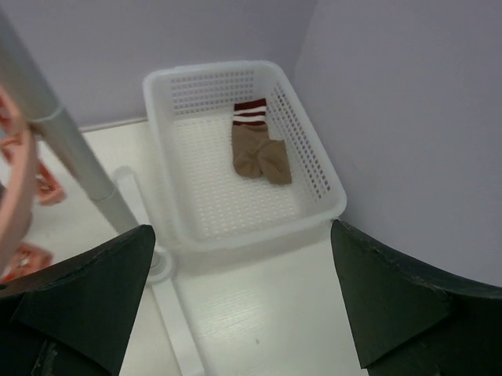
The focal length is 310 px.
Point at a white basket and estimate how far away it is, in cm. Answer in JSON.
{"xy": [227, 211], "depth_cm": 54.6}
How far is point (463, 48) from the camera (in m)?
0.328
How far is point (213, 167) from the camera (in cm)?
58.7
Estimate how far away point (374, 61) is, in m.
0.444
